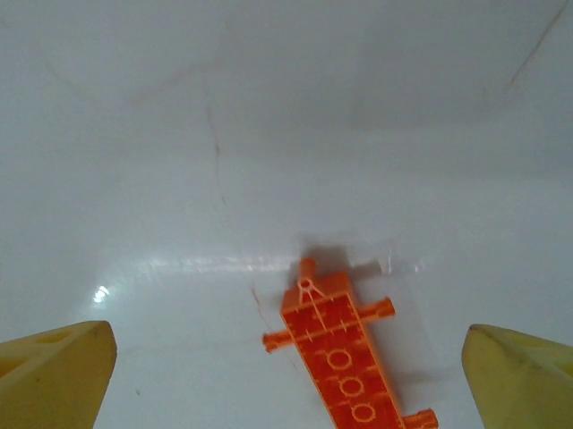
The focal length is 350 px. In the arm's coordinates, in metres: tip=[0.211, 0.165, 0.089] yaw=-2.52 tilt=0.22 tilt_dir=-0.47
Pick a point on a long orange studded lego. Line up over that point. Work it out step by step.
Long orange studded lego: pixel (325, 322)
Spot straight below the gripper: (305, 242)
Gap right in the image ≈ 0.011 m
Gap up in the image ≈ -0.029 m
Image right, in the arm's axes = (cos(yaw), sin(yaw)) = (cos(-2.52), sin(-2.52)) = (-0.813, -0.582)
Image up, in the arm's axes = (-sin(yaw), cos(yaw)) = (0.582, -0.813)
Move = gap right · image right + gap up · image up = 0.011 · (-0.813, -0.582) + (-0.029) · (0.582, -0.813) = (-0.026, 0.017) m
Target = tip + move = (0.211, 0.165) + (-0.026, 0.017) = (0.185, 0.182) m
Distance to move = √((-0.026)² + 0.017²) = 0.031 m
Lined up before moving (within 0.02 m)? 0.031 ≥ 0.02, so no
